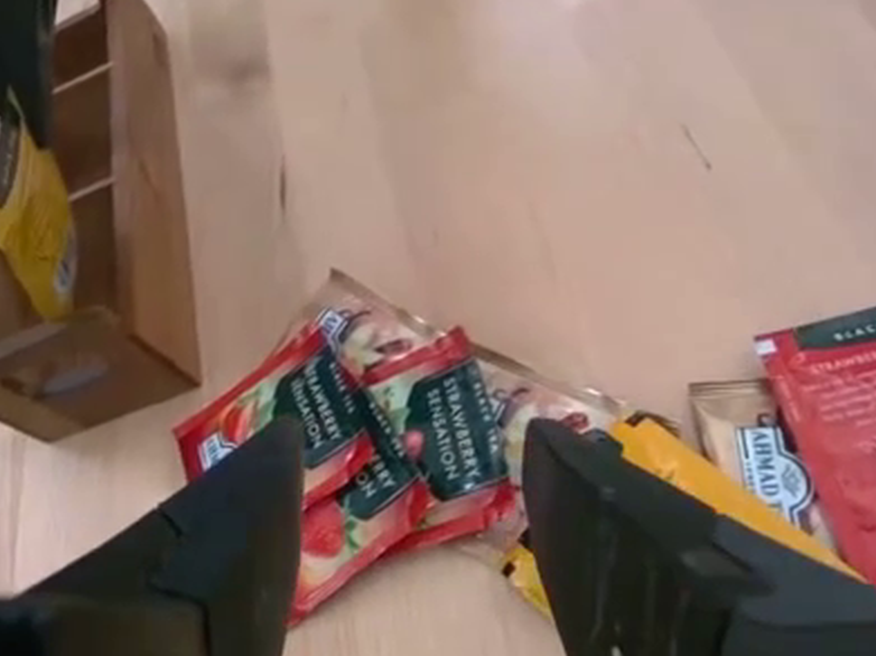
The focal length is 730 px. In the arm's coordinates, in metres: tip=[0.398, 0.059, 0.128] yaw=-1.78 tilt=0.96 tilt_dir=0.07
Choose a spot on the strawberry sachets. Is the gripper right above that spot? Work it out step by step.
Strawberry sachets: pixel (366, 437)
Spot straight below the gripper: (553, 620)
Error right in the image ≈ -0.051 m
Error up in the image ≈ 0.059 m
Image right, in the arm's axes = (cos(yaw), sin(yaw)) = (cos(-1.78), sin(-1.78)) = (-0.208, -0.978)
Image up, in the arm's axes = (-sin(yaw), cos(yaw)) = (0.978, -0.208)
Move = error right × image right + error up × image up = -0.051 × (-0.208, -0.978) + 0.059 × (0.978, -0.208) = (0.068, 0.038) m
Target = tip + move = (0.398, 0.059) + (0.068, 0.038) = (0.466, 0.097) m
Length of the move = √(0.068² + 0.038²) = 0.078 m
Lined up (within 0.02 m)? 0.078 ≥ 0.02, so no
